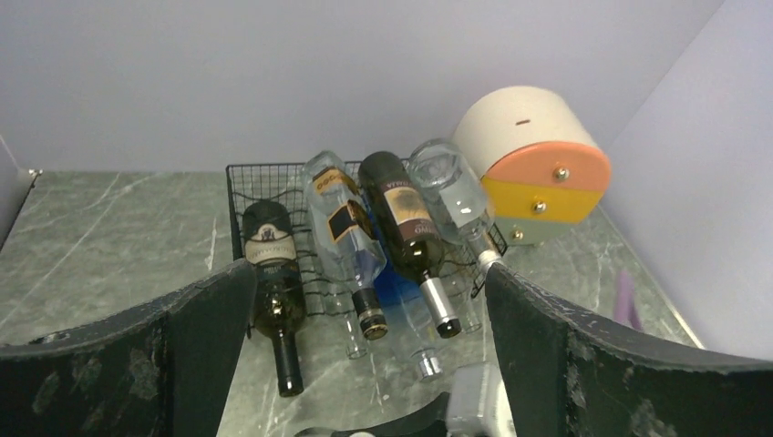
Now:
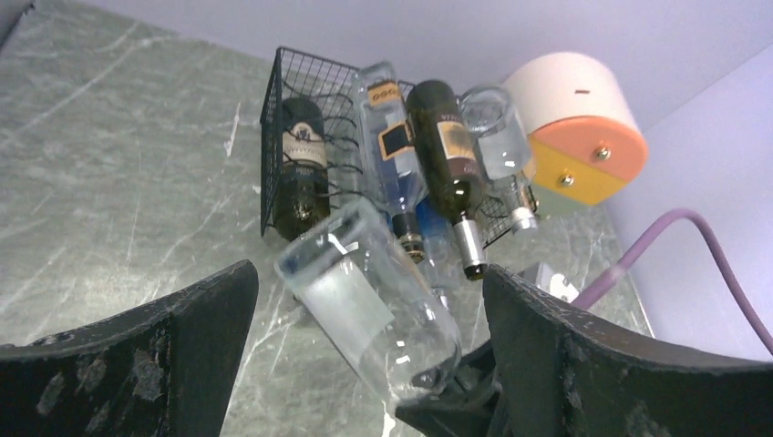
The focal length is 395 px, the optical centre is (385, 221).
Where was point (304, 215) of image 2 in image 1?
[277, 311]
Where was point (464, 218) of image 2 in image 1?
[427, 277]
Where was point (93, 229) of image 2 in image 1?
hidden
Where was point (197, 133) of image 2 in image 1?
[179, 256]
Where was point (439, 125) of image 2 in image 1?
[386, 194]
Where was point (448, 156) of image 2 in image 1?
[399, 221]
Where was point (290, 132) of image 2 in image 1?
[251, 238]
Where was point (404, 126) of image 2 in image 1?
[346, 206]
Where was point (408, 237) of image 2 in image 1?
[368, 312]
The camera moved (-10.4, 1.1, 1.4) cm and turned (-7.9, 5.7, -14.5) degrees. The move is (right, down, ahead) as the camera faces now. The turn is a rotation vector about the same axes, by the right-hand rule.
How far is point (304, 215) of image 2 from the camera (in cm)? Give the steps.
In image 1: (277, 311)
Lens distortion: small
Without the rotation = (277, 311) rotated by (7.9, -5.7, 14.5) degrees = (223, 223)
Disparity in x = 223 - 304 = -81 px
Pixels from centre = 223 - 385 = -162 px
Depth = (focal length * move right - pixels from centre * move ahead) / disparity = (395 * (-10.4) - (-162) * 1.4) / (-81) = (-4108 - (-226.8)) / (-81) = -3881.2 / (-81) = 47.9 cm
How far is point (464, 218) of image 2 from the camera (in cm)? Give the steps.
In image 1: (427, 277)
Lens distortion: small
Without the rotation = (427, 277) rotated by (7.9, -5.7, 14.5) degrees = (379, 226)
Disparity in x = 379 - 464 = -85 px
Pixels from centre = 379 - 385 = -6 px
Depth = (focal length * move right - pixels from centre * move ahead) / disparity = (395 * (-10.4) - (-6) * 1.4) / (-85) = (-4108 - (-8.4)) / (-85) = -4099.6 / (-85) = 48.2 cm
